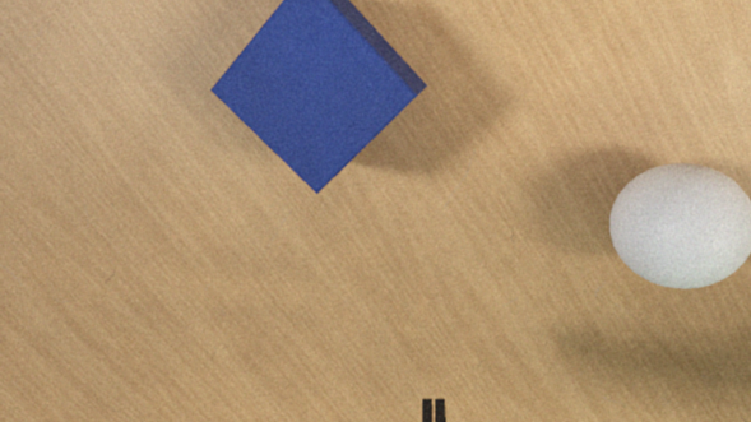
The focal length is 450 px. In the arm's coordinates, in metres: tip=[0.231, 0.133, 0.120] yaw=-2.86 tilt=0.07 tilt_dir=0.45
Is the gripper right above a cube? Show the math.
Cube: pixel (318, 82)
Spot straight below the gripper: (441, 307)
Gap right in the picture ≈ -0.031 m
Gap up in the picture ≈ 0.101 m
Picture right, in the arm's axes = (cos(yaw), sin(yaw)) = (cos(-2.86), sin(-2.86)) = (-0.961, -0.278)
Picture up, in the arm's axes = (-sin(yaw), cos(yaw)) = (0.278, -0.961)
Move = gap right × picture right + gap up × picture up = -0.031 × (-0.961, -0.278) + 0.101 × (0.278, -0.961) = (0.058, -0.088) m
Goal = tip + move = (0.231, 0.133) + (0.058, -0.088) = (0.289, 0.045) m
Length of the move = √(0.058² + (-0.088)²) = 0.105 m
Lined up (within 0.02 m)? 0.105 ≥ 0.02, so no
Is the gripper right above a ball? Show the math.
Ball: pixel (682, 226)
Spot straight below the gripper: (441, 307)
Gap right in the picture ≈ 0.075 m
Gap up in the picture ≈ 0.054 m
Picture right, in the arm's axes = (cos(yaw), sin(yaw)) = (cos(-2.86), sin(-2.86)) = (-0.961, -0.278)
Picture up, in the arm's axes = (-sin(yaw), cos(yaw)) = (0.278, -0.961)
Move = gap right × picture right + gap up × picture up = 0.075 × (-0.961, -0.278) + 0.054 × (0.278, -0.961) = (-0.057, -0.073) m
Goal = tip + move = (0.231, 0.133) + (-0.057, -0.073) = (0.174, 0.060) m
Length of the move = √((-0.057)² + (-0.073)²) = 0.093 m
Lined up (within 0.02 m)? 0.093 ≥ 0.02, so no
